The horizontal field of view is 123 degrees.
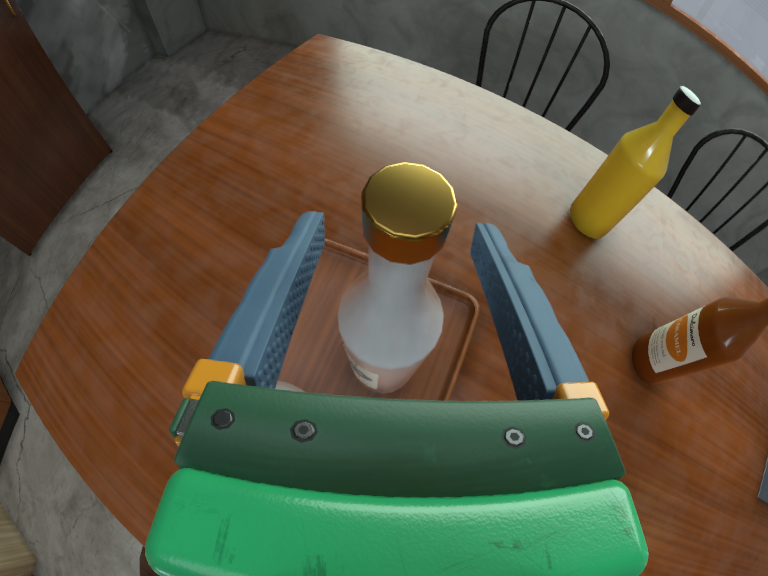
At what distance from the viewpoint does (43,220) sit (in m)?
1.210

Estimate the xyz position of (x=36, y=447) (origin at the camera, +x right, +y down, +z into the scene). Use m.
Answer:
(-1.487, 0.682, 0.890)

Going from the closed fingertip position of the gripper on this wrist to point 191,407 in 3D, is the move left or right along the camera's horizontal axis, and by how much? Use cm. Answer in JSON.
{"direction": "left", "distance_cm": 4.9}

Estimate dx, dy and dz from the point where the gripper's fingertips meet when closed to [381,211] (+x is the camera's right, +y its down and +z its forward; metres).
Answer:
(-0.008, 0.004, -0.063)

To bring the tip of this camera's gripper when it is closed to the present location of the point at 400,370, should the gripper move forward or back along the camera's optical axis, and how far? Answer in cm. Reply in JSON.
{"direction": "forward", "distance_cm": 5.1}

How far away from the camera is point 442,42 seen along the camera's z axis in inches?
52.57

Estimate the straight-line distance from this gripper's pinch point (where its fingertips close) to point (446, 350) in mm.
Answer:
253

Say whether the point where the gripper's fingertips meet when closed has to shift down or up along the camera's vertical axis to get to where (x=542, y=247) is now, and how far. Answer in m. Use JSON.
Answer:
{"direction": "up", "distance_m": 0.029}

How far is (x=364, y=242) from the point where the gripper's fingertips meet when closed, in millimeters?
283

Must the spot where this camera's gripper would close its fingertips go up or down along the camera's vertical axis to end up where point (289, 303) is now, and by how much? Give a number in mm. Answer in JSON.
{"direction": "down", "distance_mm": 31}

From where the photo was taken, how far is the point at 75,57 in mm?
1282

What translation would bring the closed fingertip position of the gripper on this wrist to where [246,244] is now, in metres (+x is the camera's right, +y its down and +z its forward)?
(-0.187, -0.031, 0.274)

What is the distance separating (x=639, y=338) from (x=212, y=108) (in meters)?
1.976

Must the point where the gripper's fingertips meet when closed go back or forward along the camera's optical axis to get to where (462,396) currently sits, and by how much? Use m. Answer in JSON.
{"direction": "forward", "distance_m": 0.212}

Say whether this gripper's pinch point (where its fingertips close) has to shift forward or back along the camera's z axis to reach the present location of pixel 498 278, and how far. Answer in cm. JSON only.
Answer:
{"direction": "back", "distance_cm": 4.1}

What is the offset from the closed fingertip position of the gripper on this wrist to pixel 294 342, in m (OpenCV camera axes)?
(-0.108, 0.087, 0.224)

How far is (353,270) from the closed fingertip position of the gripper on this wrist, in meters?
0.262

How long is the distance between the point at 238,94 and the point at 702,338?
0.790m

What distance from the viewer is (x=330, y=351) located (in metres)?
0.387

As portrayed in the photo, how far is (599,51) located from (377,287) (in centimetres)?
147.0
